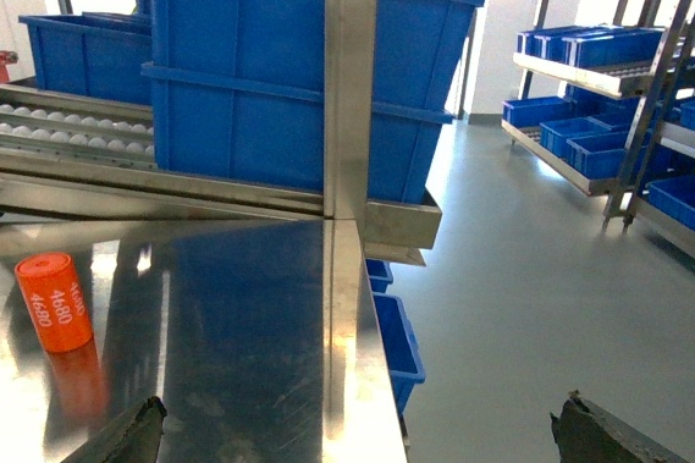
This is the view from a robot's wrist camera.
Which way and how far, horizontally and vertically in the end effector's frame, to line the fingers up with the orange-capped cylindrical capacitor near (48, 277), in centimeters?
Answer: The gripper should go 24.4 centimeters left and 12.6 centimeters down.
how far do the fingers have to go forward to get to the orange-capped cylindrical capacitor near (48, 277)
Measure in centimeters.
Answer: Still 29.7 centimeters.
